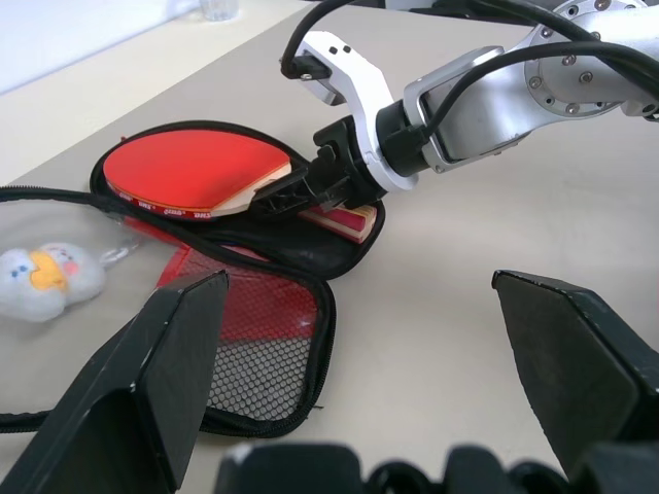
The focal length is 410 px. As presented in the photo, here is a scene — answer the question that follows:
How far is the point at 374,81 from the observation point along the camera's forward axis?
0.823ft

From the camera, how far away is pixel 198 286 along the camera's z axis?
0.274ft

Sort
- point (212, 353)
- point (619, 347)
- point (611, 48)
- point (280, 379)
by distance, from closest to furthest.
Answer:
point (619, 347) < point (212, 353) < point (611, 48) < point (280, 379)

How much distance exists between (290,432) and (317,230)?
0.152m

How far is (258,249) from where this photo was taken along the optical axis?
0.971 feet

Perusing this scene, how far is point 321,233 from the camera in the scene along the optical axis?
0.317 meters

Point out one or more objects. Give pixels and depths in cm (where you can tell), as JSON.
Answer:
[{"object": "paddle", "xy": [196, 174]}, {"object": "case", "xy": [263, 339], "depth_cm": 25.6}]

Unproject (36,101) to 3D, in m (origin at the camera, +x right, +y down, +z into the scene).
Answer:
(-0.364, -0.185, 0.500)

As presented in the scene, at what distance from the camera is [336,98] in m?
0.257

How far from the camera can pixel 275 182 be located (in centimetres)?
30.0

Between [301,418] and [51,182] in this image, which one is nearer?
[301,418]

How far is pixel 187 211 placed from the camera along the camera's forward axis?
30.9 cm

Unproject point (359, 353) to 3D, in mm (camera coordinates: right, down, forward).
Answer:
(20, 66, 258)

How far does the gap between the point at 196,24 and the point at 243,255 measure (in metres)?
0.579

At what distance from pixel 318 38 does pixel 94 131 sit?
12.83 inches

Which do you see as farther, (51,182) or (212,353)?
(51,182)

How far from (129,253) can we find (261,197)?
11.0 cm

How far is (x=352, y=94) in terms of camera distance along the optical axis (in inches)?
9.47
